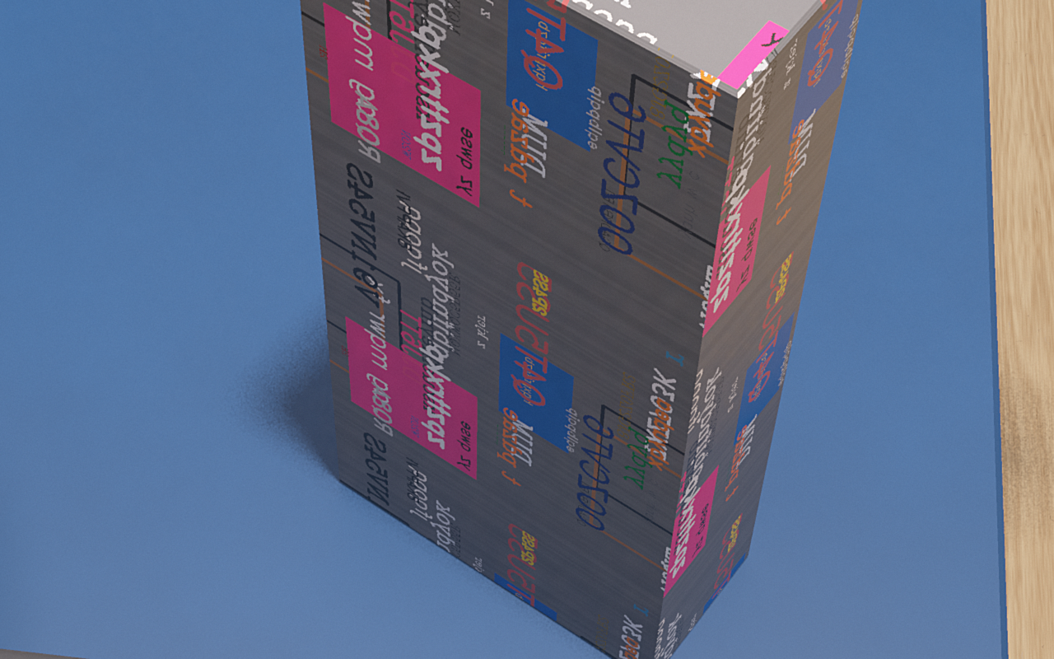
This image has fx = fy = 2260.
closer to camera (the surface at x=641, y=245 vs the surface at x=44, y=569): The surface at x=641, y=245.
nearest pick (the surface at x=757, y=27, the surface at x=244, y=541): The surface at x=757, y=27.
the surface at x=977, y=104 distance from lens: 59 cm.
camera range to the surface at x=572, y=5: 35 cm.
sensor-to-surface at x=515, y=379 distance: 44 cm.
